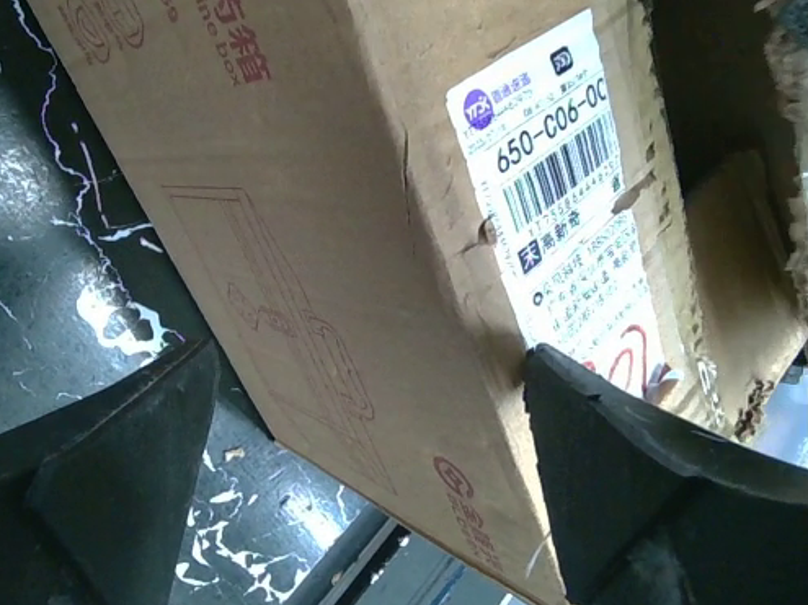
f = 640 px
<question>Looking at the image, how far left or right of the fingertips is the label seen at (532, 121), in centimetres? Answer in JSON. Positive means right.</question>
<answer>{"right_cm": 3.6}</answer>
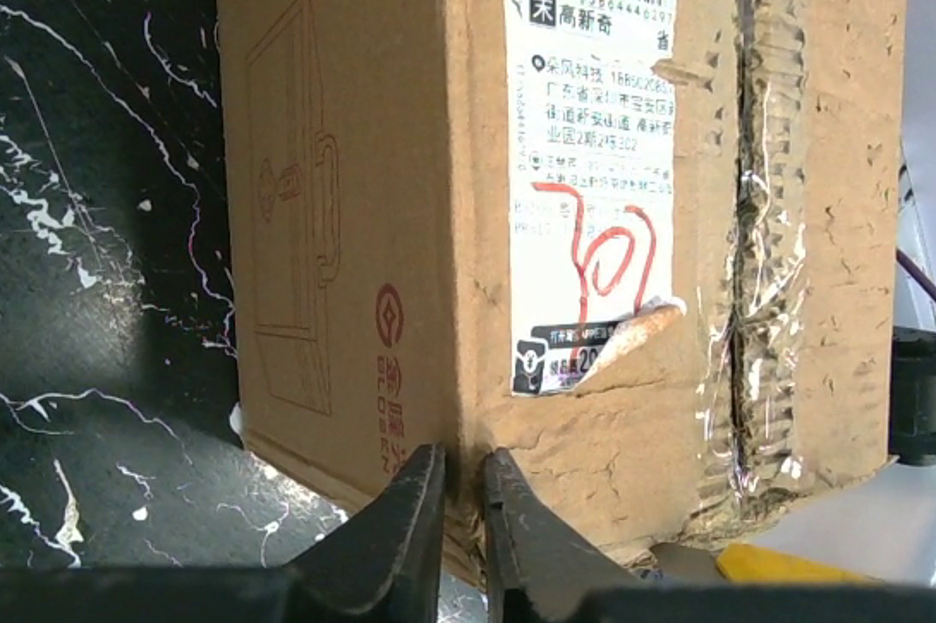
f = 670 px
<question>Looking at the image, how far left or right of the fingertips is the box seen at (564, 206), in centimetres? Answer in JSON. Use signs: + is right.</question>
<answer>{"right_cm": 2.3}</answer>
